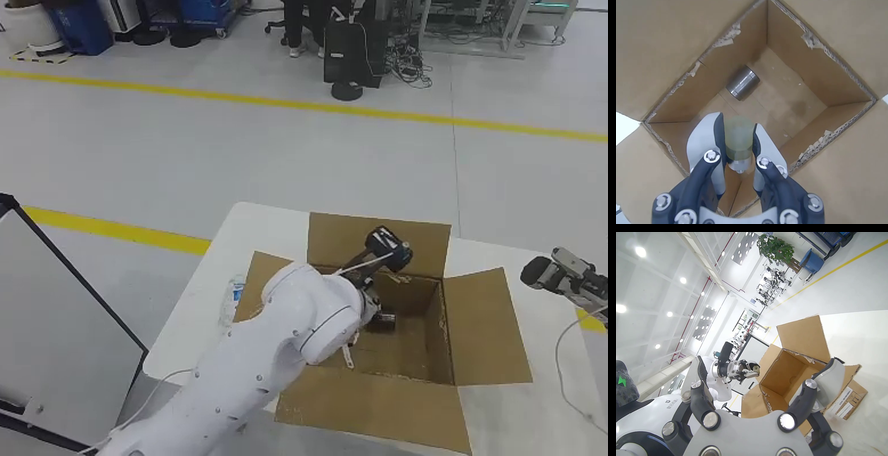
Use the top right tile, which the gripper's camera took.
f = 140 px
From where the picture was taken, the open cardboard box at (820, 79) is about 29.1 cm away.
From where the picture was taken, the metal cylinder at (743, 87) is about 33.2 cm away.
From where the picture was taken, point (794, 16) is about 22.5 cm away.
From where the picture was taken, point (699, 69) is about 24.7 cm away.
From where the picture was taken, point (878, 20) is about 17.6 cm away.
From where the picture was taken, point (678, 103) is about 27.2 cm away.
